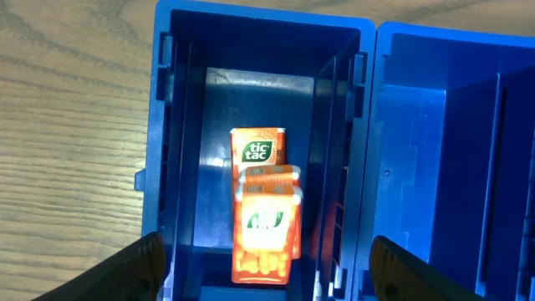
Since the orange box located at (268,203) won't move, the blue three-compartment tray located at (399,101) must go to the left in the image to meet it.
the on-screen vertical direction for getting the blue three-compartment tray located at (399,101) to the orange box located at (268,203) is down
